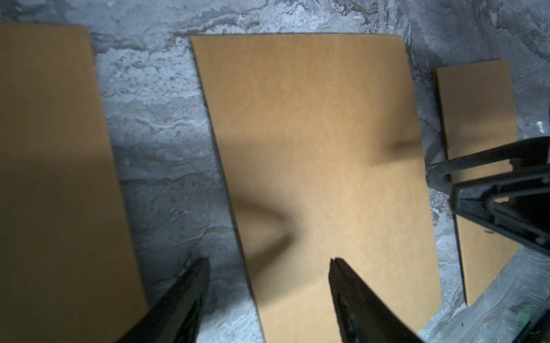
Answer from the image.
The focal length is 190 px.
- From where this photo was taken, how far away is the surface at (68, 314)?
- 0.073 m
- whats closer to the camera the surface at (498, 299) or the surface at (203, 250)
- The surface at (203, 250)
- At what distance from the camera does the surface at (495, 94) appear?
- 0.236 m
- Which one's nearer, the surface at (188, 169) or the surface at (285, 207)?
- The surface at (188, 169)
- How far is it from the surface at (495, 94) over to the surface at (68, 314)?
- 0.411 m
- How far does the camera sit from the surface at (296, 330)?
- 0.119 m
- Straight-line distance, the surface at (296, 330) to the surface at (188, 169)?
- 0.113 m
